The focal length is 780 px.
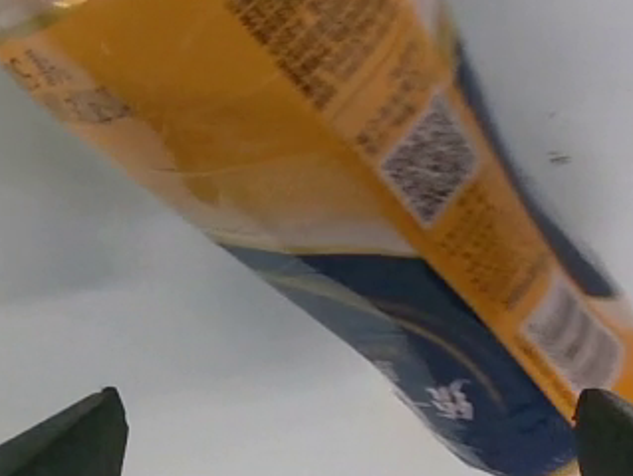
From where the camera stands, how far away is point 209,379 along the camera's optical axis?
0.651ft

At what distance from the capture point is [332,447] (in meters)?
0.226

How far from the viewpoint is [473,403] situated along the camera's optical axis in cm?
16.2

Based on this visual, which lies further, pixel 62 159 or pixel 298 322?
pixel 298 322

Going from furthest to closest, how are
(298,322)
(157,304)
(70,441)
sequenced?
(298,322) > (157,304) > (70,441)

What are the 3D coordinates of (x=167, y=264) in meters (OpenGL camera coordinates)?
(-0.034, -0.007, -0.183)

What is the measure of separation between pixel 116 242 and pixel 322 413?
8.1cm

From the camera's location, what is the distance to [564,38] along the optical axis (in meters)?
0.214

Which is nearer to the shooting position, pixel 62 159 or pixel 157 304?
pixel 62 159

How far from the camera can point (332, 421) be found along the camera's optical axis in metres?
0.222

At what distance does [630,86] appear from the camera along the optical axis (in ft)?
0.761

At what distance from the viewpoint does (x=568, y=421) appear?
0.172m

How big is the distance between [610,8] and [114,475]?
0.178 metres

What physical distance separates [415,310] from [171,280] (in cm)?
6.5

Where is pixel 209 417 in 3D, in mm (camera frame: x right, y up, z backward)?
(-28, -48, -202)

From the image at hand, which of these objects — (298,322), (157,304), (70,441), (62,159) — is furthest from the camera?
(298,322)

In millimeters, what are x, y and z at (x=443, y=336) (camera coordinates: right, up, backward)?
(25, -20, -152)

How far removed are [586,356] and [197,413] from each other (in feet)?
0.324

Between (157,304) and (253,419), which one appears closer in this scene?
(157,304)

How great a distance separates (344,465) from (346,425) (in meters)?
0.014

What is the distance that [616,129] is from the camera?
0.771 feet

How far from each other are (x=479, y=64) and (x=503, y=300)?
7.5 centimetres

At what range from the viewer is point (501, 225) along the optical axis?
152 mm
